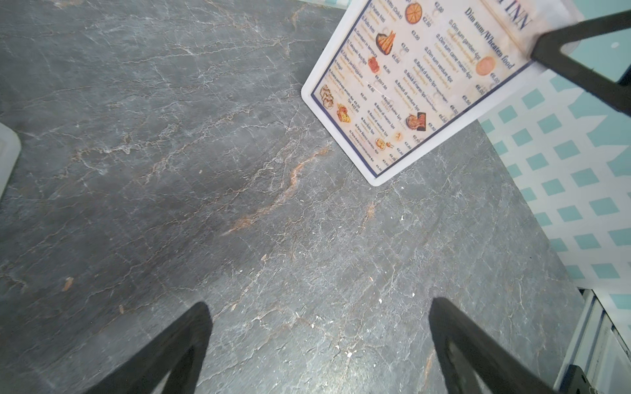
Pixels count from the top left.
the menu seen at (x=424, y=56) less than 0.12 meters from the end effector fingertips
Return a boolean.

False

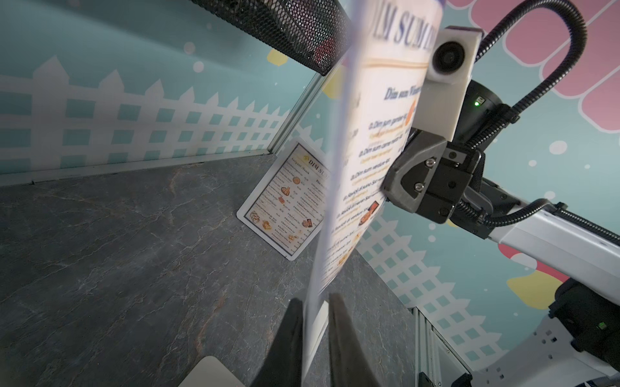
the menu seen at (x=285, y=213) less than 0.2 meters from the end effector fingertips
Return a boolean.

False

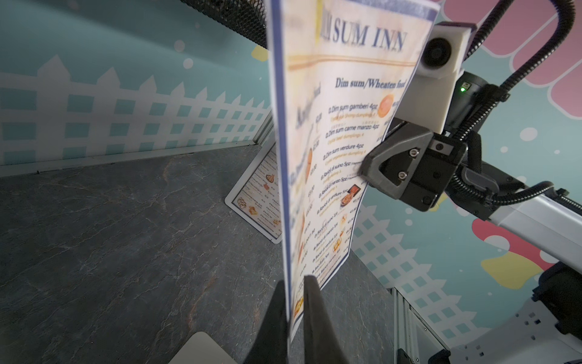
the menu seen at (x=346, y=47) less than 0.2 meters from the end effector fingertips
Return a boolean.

True

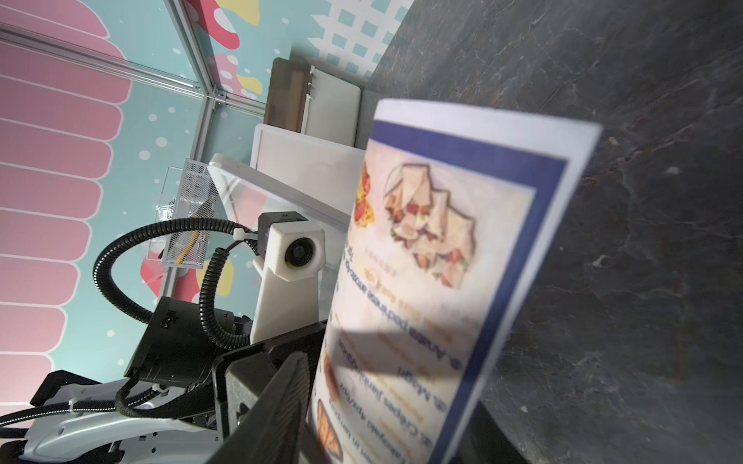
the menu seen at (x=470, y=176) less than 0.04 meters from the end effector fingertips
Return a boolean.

False

